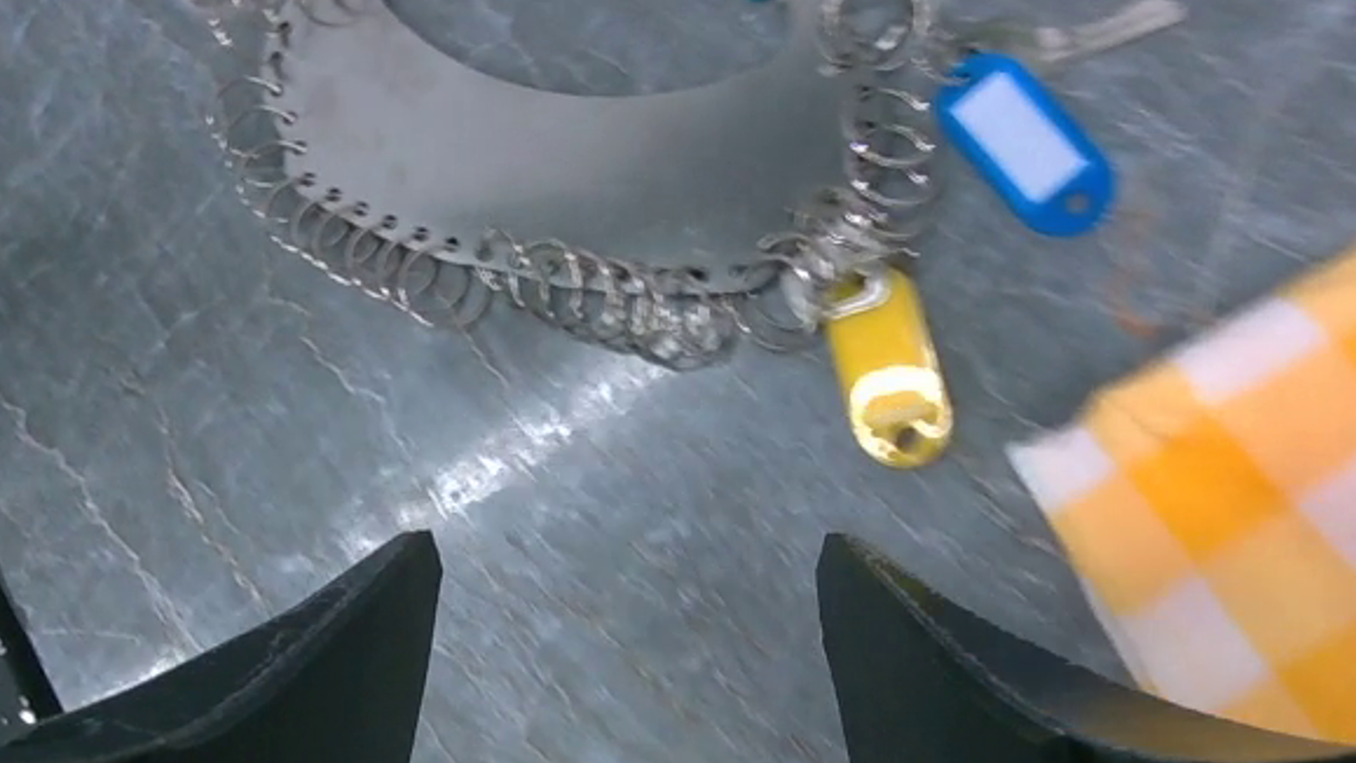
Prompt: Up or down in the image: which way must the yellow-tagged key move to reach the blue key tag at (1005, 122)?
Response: up

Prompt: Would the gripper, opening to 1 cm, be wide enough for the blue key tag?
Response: no

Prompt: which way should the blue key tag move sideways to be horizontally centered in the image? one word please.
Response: left

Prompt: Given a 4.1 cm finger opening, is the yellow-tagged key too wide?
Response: no

